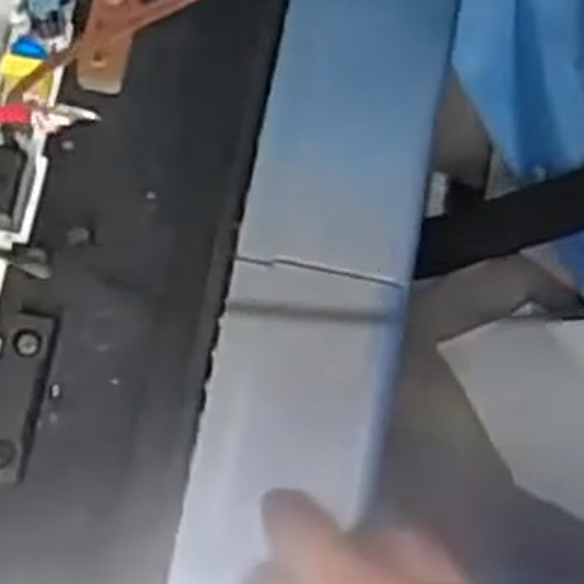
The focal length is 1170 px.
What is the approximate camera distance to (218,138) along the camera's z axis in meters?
0.33

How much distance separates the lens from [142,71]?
336 millimetres

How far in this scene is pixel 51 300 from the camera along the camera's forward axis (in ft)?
1.05

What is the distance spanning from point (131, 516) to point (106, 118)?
113 millimetres

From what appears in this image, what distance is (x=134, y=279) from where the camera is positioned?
0.32 m

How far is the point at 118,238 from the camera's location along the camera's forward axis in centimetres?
32.5

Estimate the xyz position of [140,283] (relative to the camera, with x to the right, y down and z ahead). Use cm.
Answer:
(-4.2, -0.2, 32.4)

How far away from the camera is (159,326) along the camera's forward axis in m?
0.32

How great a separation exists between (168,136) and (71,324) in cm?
6.1

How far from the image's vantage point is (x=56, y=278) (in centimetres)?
32.1

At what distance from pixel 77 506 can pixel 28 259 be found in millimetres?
70

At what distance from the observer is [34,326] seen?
0.32 metres

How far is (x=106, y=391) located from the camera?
317 mm

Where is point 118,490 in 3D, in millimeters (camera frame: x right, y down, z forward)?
(-47, 54, 314)

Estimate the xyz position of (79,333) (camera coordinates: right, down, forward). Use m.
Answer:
(-0.059, 0.012, 0.319)

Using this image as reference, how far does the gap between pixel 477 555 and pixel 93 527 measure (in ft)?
0.83
